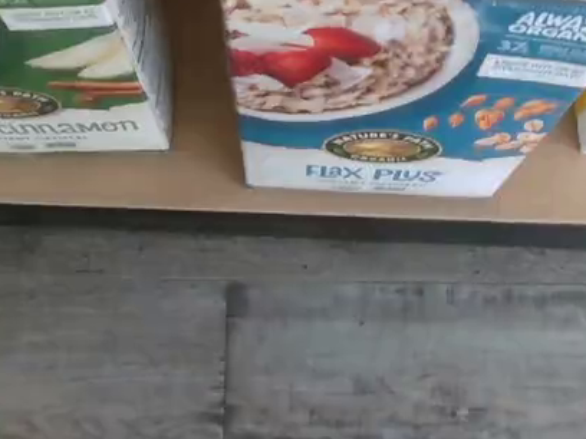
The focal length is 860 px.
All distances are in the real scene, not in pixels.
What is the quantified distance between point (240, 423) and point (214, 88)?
0.195 m

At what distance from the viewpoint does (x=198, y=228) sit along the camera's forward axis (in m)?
0.513

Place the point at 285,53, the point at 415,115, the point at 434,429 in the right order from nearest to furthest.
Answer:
the point at 285,53
the point at 415,115
the point at 434,429

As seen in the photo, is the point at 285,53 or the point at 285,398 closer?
the point at 285,53

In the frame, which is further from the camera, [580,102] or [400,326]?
[400,326]

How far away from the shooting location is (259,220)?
47.5cm

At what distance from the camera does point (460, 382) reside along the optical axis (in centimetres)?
51.1

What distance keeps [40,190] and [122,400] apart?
139 mm

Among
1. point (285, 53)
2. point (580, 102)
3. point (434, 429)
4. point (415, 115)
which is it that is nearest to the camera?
point (285, 53)

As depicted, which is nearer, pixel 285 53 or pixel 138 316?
pixel 285 53

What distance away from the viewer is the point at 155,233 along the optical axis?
528 millimetres

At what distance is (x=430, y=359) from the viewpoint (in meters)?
0.513

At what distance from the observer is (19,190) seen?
45.3 cm

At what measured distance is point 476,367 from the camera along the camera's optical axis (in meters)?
0.513

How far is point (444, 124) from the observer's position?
343 millimetres

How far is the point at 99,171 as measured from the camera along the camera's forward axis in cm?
45.5

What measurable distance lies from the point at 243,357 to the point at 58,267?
0.126 m

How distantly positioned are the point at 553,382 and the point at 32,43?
13.85 inches

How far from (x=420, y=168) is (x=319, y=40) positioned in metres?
0.125

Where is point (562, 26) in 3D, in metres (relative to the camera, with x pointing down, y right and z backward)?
(-0.059, 0.081, -0.267)

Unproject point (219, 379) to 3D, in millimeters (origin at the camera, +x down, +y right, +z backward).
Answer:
(94, -44, -511)

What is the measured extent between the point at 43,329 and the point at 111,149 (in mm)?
138

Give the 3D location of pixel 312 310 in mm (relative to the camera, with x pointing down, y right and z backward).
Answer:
(54, 12, -519)
